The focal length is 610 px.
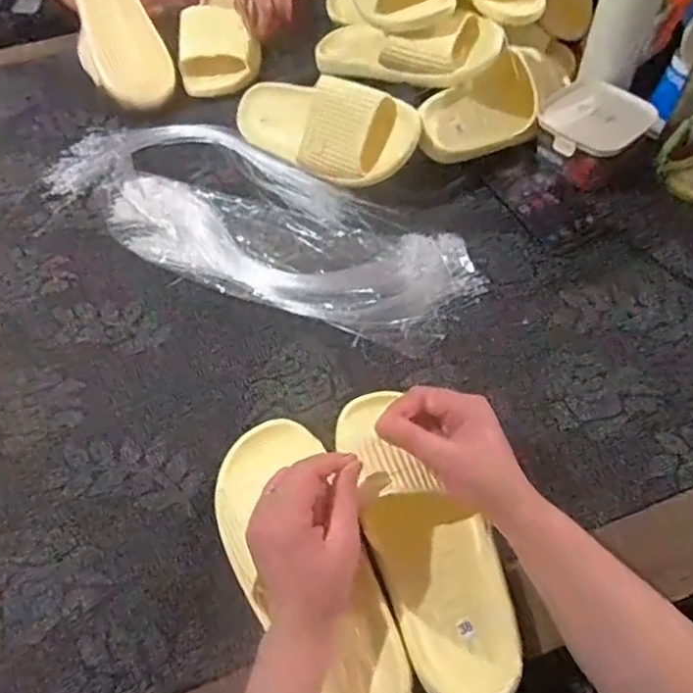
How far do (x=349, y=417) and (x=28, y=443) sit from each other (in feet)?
0.975

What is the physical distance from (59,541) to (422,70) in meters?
0.613

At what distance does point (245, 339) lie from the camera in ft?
2.003

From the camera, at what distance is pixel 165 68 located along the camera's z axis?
0.810 m

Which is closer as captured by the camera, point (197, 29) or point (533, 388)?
point (533, 388)

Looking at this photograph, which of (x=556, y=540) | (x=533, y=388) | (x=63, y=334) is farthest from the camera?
(x=63, y=334)

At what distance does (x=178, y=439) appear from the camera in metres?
0.568

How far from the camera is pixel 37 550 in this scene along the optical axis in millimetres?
520

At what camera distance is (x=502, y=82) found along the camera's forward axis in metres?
0.691

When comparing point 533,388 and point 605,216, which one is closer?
point 533,388

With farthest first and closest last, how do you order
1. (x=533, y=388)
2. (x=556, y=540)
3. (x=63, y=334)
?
(x=63, y=334) > (x=533, y=388) > (x=556, y=540)

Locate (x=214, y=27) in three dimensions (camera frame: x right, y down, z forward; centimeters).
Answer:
(-17.8, -43.3, 82.8)

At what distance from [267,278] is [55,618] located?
1.173 ft

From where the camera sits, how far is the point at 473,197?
0.687 meters

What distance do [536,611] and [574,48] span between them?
71.4cm

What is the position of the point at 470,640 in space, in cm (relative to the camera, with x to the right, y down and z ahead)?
(9.1, 21.5, 44.8)

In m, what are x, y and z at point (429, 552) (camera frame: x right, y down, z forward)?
(0.067, 0.162, 0.481)

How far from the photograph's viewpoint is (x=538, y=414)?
56.1 cm

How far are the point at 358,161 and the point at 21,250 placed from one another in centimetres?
39.4

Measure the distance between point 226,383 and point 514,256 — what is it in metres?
0.326

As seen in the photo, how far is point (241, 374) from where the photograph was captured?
1.948ft

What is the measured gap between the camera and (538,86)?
691 millimetres

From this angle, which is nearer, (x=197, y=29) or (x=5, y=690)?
(x=5, y=690)
